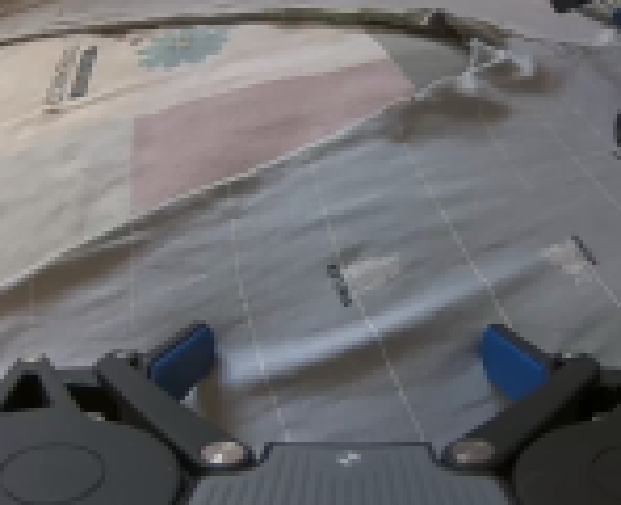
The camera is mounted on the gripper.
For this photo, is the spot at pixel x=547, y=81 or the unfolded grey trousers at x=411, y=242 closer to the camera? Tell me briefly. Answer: The nearer one is the unfolded grey trousers at x=411, y=242.
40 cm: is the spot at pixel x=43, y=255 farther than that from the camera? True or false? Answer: false
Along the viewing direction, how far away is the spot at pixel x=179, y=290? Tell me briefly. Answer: It's roughly 16.5 cm from the lens.
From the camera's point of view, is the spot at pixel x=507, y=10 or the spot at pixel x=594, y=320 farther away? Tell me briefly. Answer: The spot at pixel x=507, y=10 lies farther out.
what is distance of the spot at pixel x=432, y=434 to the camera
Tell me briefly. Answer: Roughly 13.1 cm.
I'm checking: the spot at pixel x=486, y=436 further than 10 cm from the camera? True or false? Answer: false
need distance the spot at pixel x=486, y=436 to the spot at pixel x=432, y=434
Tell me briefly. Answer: Roughly 7.5 cm in a straight line.
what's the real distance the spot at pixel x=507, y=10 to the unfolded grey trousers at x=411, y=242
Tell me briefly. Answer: That's roughly 28.4 cm.
